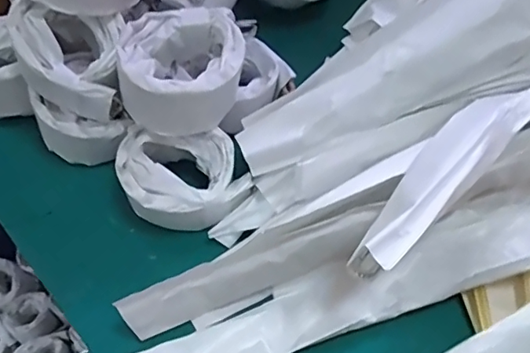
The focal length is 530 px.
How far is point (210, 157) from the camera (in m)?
0.413
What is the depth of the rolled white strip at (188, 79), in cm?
42.4
